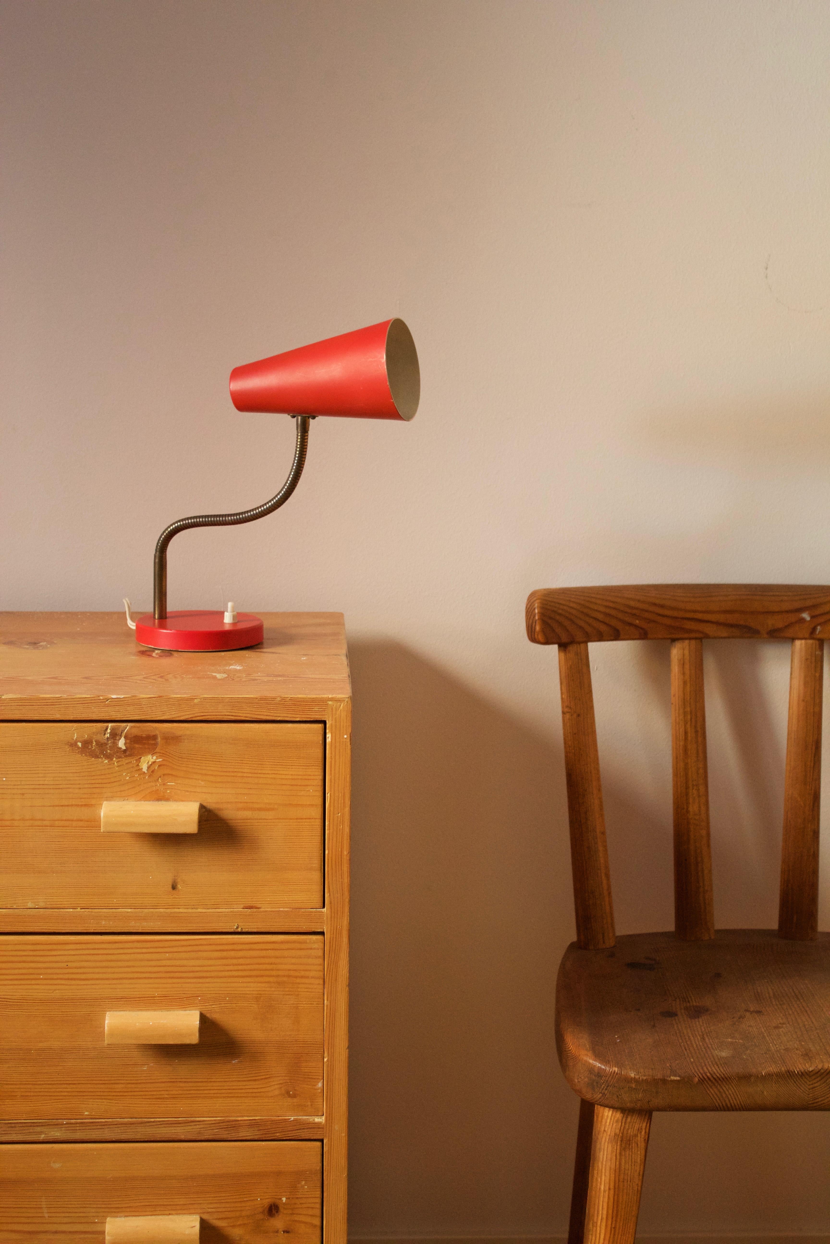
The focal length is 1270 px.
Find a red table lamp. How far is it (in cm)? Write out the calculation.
Position in the image: (297, 394)
Opposite edges: (158, 646), (385, 320)
Size in pixels = √((385 − 158)² + (646 − 320)²) = 397 px
True size ≈ 36.8 cm
Distance from the camera = focal length × true size ÷ size in pixels = 1270 × 36.8 ÷ 397 = 117.7 cm
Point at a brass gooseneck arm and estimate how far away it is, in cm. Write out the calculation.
Position in the image: (223, 519)
Opposite edges: (153, 583), (313, 417)
Size in pixels = √((313 − 153)² + (583 − 417)²) = 231 px
True size ≈ 22.8 cm
Distance from the camera = focal length × true size ÷ size in pixels = 1270 × 22.8 ÷ 231 = 125.4 cm
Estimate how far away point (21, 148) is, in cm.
140.6
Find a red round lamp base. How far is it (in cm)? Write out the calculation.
Position in the image: (199, 631)
Opposite edges: (136, 631), (263, 631)
Size in pixels = 263 − 136 = 127 px
True size ≈ 12.3 cm
Distance from the camera = focal length × true size ÷ size in pixels = 1270 × 12.3 ÷ 127 = 123.0 cm
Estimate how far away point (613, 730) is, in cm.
153.7
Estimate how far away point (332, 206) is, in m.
1.432
